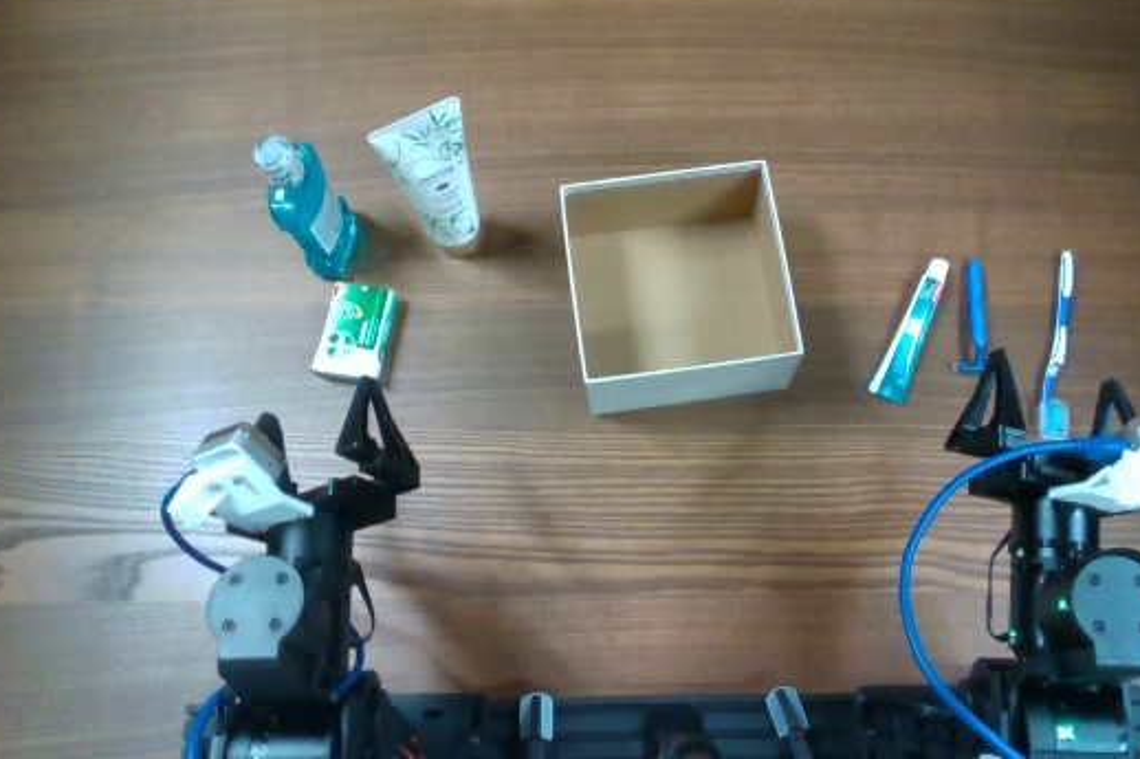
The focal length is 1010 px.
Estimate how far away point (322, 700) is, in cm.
64.1
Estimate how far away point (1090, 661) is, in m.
0.584
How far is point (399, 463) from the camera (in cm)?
70.4
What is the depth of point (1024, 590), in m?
0.672
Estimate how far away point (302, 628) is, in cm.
59.3
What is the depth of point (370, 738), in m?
0.699
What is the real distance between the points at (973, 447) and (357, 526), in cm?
43.8
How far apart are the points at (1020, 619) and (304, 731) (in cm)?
46.5
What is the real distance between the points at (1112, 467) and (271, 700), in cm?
60.0
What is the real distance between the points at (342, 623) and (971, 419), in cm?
45.9
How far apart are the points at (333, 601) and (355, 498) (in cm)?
6.9
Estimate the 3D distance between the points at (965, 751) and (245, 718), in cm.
49.6
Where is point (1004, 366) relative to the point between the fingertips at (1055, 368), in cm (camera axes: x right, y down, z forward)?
-4.8, -0.2, -3.1
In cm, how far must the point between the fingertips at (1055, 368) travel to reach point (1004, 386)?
7.0
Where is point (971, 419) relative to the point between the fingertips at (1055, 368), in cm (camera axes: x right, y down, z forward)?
-6.7, 3.6, -1.7
